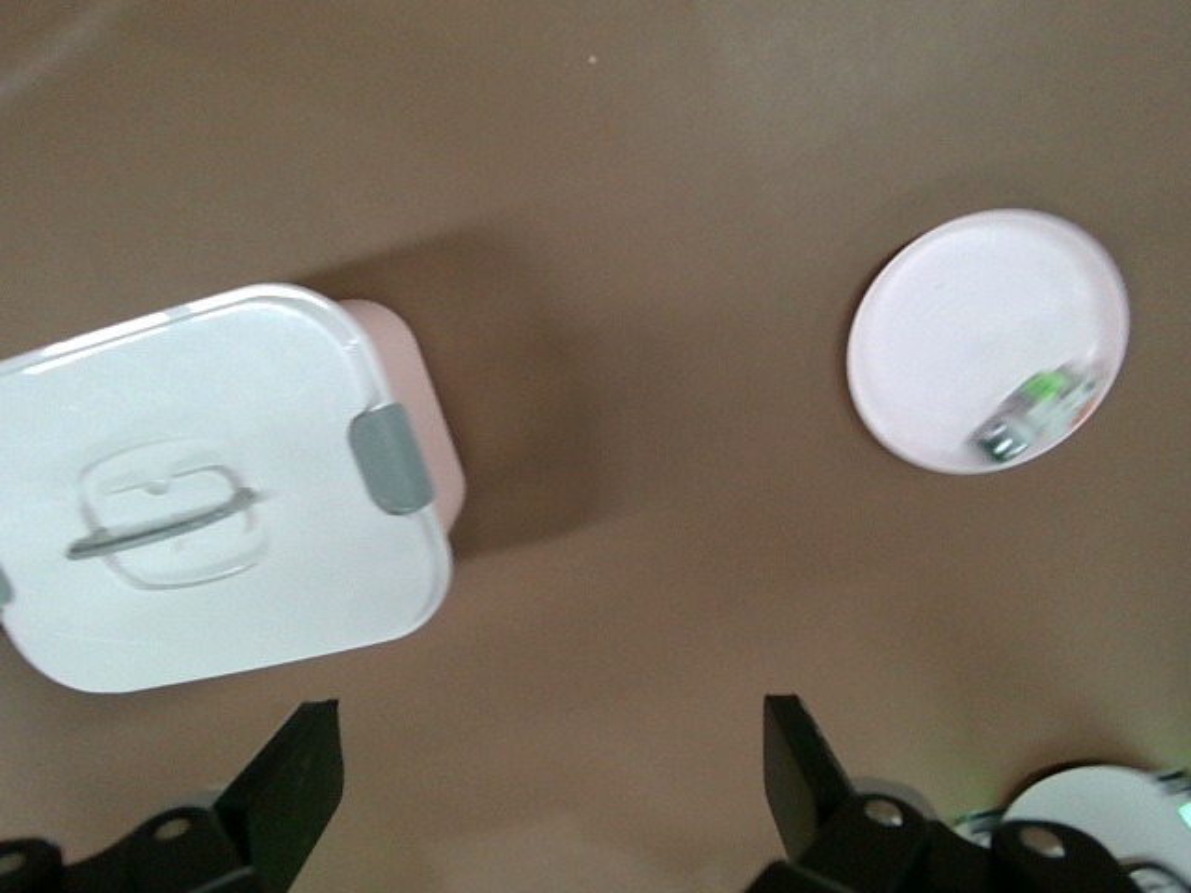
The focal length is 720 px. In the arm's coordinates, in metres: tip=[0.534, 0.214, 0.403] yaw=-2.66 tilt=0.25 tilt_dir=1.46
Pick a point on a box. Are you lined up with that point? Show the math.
Box: at (207, 560)
Spot straight below the gripper: (654, 359)
Offset right in the image: about -0.282 m
Offset up in the image: about -0.106 m
Image right, in the arm's axes = (cos(yaw), sin(yaw)) = (cos(-2.66), sin(-2.66)) = (-0.886, -0.463)
Image up, in the arm's axes = (-sin(yaw), cos(yaw)) = (0.463, -0.886)
Move = offset right * image right + offset up * image up = -0.282 * (-0.886, -0.463) + (-0.106) * (0.463, -0.886) = (0.201, 0.224) m
Goal = tip + move = (0.534, 0.214) + (0.201, 0.224) = (0.735, 0.438) m
Distance to move = sqrt(0.201^2 + 0.224^2) = 0.301 m
Lined up (within 0.02 m)? 0.301 >= 0.02, so no
